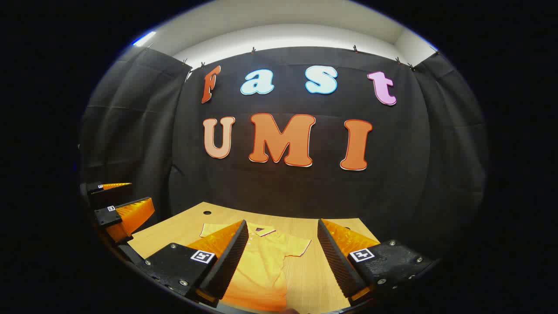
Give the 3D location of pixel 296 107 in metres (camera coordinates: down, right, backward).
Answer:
(-0.329, 0.090, -0.717)

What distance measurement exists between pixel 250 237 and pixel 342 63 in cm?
123.5

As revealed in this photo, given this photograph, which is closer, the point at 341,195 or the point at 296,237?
the point at 296,237

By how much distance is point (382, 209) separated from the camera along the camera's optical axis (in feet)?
2.217

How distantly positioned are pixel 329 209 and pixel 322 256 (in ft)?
1.275

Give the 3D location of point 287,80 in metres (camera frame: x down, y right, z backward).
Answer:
(-0.545, 0.049, -0.705)

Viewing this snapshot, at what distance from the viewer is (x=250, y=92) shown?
0.761 metres

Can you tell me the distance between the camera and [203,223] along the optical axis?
0.602m

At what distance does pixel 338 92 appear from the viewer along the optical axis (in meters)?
0.655

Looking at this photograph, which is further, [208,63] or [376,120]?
[208,63]

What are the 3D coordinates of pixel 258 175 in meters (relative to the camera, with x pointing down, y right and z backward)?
(0.099, -0.127, -0.813)

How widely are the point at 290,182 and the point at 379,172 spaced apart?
1.762 ft

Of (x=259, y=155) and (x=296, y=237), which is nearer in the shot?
(x=296, y=237)

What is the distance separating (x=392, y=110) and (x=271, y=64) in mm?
832

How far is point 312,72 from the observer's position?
26.32 inches

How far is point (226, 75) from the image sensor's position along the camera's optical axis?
77.6cm

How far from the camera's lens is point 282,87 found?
2.352 ft

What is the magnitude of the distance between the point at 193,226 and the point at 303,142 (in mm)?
772

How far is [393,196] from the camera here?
65.4cm

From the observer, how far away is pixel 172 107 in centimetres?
75.4

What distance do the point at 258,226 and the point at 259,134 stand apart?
22.64 inches
